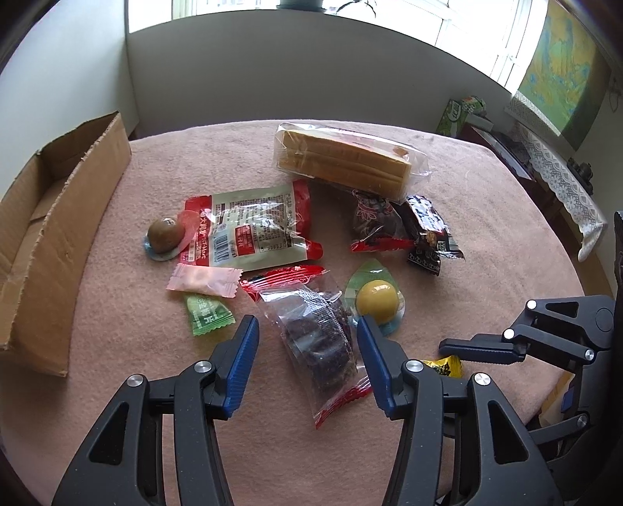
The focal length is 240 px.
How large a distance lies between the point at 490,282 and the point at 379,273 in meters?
0.120

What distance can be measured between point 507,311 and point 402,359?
0.163 metres

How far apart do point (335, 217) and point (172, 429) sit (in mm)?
187

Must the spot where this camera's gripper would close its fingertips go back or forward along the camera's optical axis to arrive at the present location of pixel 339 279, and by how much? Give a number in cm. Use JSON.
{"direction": "forward", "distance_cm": 2.7}

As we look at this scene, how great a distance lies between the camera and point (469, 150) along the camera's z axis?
34.0cm

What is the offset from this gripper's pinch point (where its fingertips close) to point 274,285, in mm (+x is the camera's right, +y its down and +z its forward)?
(-17, -21, -3)

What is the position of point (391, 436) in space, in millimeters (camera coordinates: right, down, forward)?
(49, 101, 103)

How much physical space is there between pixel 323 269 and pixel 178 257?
101 mm

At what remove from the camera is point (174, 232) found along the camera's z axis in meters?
0.151

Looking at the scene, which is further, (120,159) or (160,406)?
(120,159)

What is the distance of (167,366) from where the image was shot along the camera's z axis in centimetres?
11.1

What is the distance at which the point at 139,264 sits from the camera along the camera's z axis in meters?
0.144

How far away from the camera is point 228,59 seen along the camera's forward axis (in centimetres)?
47.0

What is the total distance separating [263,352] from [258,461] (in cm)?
6.4

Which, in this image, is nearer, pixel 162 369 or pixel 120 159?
pixel 162 369

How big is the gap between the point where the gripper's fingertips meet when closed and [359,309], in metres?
0.033

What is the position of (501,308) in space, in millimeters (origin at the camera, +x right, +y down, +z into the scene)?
(174, 44, 159)

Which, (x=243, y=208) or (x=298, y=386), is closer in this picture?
(x=298, y=386)

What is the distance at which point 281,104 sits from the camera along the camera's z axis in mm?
637

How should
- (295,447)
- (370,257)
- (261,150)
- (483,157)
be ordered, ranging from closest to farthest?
(295,447) → (370,257) → (261,150) → (483,157)

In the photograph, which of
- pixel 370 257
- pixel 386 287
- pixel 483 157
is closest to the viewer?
pixel 386 287

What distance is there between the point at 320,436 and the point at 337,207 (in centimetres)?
16.7

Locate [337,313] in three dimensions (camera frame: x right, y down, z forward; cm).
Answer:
(1.5, 2.8, 11.9)

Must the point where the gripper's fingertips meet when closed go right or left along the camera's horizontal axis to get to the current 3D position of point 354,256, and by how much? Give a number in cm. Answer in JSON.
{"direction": "right", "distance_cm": 3.5}

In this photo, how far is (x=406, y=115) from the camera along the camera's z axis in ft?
2.414

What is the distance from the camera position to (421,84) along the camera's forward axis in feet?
2.034

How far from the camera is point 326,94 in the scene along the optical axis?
63.4cm
